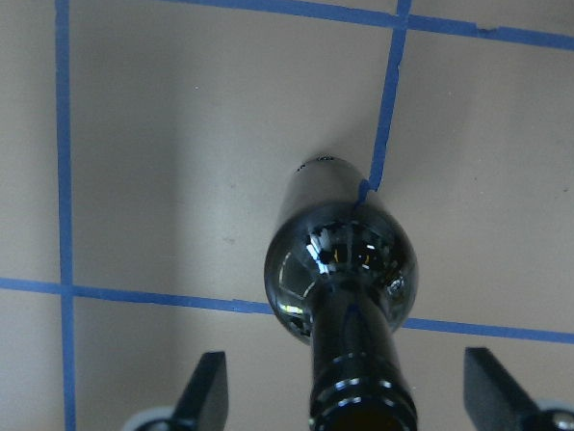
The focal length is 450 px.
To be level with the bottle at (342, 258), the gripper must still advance three centimetres.
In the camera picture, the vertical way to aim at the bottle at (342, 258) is up.
